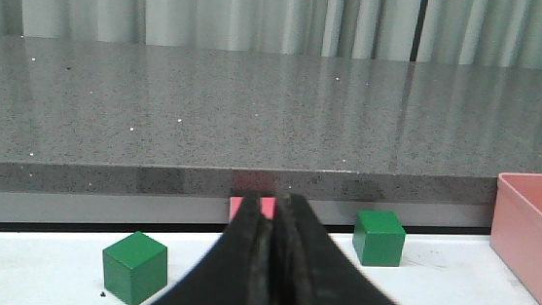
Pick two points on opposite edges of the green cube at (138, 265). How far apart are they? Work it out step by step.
Real span ≈ 7.6 cm
Edge pixels: (105, 287), (166, 247)
Span in the image = √((166 − 105)² + (287 − 247)²) = 73 px
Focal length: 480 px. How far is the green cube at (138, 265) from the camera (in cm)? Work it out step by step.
Distance = focal length × real span / span in the image = 480 × 7.6 / 73 = 50.0 cm
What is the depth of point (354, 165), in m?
0.62
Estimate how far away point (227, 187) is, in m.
0.60
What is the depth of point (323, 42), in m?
1.18
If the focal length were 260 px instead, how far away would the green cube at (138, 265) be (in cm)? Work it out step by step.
Distance = focal length × real span / span in the image = 260 × 7.6 / 73 = 27.1 cm
